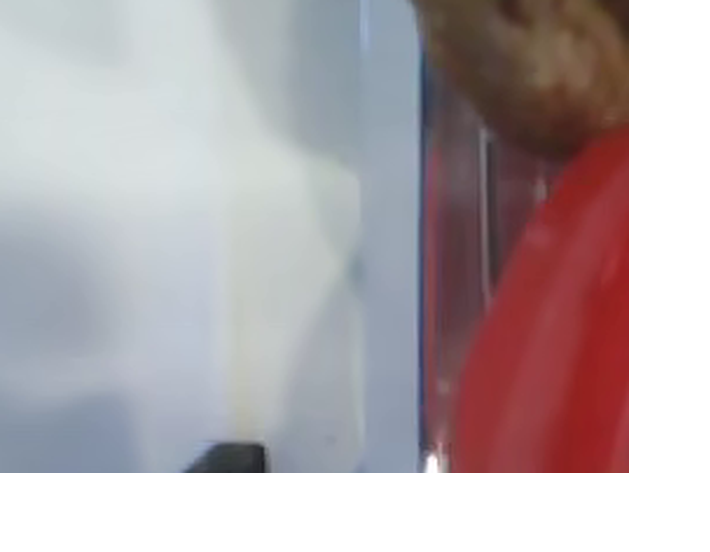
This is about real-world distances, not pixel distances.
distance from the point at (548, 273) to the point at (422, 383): 6.4 centimeters
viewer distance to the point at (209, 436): 20.7 centimeters
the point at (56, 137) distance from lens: 19.5 centimeters
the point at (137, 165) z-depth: 19.6 centimeters
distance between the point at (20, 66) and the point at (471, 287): 8.1 centimeters
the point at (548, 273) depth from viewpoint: 14.0 centimeters
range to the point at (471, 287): 19.5 centimeters
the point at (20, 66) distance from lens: 19.2 centimeters
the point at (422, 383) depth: 19.9 centimeters
